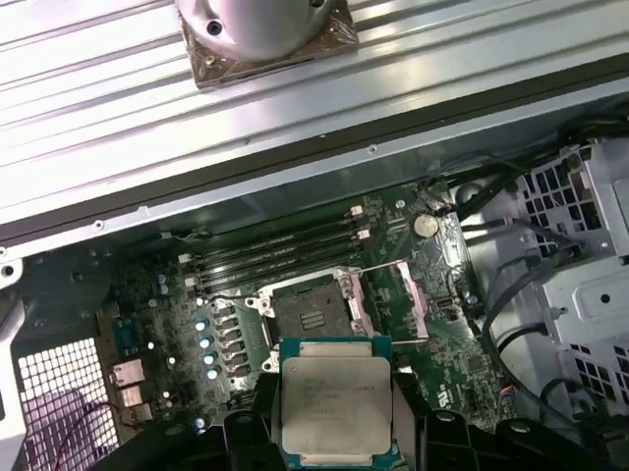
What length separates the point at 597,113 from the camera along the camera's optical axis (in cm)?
26.0

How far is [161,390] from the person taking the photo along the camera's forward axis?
327mm

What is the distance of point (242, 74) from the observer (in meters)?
0.365

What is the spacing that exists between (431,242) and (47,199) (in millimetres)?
357

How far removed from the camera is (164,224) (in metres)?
0.266

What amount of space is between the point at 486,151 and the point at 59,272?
0.309 metres

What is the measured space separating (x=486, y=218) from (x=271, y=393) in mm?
283

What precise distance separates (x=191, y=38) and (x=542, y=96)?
313 millimetres

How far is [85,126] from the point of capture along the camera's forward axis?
0.372 meters

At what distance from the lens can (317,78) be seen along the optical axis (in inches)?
14.59

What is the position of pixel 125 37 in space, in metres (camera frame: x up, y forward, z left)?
(0.199, 0.379, 0.184)

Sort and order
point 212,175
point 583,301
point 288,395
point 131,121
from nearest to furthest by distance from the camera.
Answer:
point 288,395 → point 212,175 → point 583,301 → point 131,121

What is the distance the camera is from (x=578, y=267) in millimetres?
248

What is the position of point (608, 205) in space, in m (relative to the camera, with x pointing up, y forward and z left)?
(0.023, 0.253, -0.194)

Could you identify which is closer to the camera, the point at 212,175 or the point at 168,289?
the point at 212,175

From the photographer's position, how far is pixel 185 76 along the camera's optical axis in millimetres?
374

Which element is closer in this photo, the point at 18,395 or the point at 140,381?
the point at 18,395

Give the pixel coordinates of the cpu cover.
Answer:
[414, 302]
